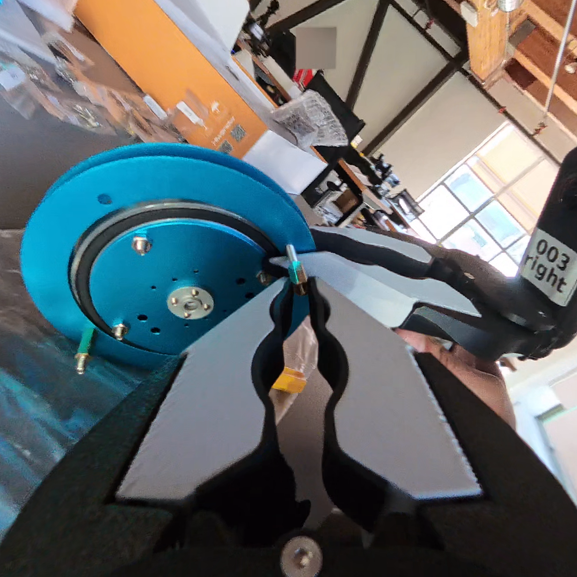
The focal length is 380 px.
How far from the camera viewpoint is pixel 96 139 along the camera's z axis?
33.5 centimetres

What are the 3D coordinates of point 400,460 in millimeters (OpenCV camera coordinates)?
(21, 32, 66)

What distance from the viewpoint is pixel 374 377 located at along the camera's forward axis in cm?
8.5

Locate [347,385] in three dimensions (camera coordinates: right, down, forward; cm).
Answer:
(1.4, 2.2, 8.4)

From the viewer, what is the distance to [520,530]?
0.054m

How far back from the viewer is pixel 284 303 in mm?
118

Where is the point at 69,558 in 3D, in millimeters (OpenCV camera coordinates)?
(-32, 40, 54)

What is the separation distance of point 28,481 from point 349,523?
181 millimetres

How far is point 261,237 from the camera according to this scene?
0.157 meters

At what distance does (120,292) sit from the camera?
6.31 inches

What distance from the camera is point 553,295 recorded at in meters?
0.201

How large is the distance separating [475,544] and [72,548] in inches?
2.37

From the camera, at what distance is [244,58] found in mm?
2906

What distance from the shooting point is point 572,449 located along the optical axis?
10.344 feet
